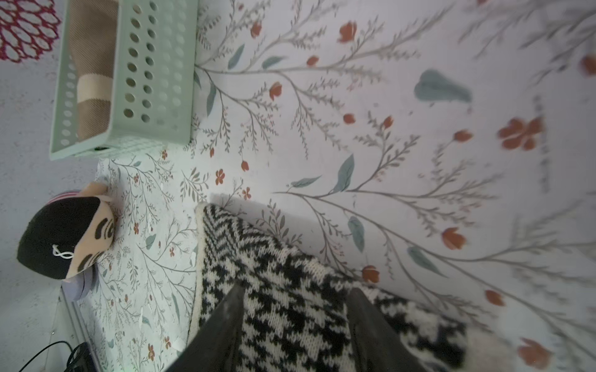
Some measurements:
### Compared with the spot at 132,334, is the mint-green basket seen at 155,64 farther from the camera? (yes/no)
No.

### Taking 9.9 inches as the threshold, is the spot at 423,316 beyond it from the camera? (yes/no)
No.

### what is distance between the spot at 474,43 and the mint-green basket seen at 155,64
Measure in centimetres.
28.4

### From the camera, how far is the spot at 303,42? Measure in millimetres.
185

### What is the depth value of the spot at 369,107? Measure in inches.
5.9

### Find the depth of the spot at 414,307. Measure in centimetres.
11.2

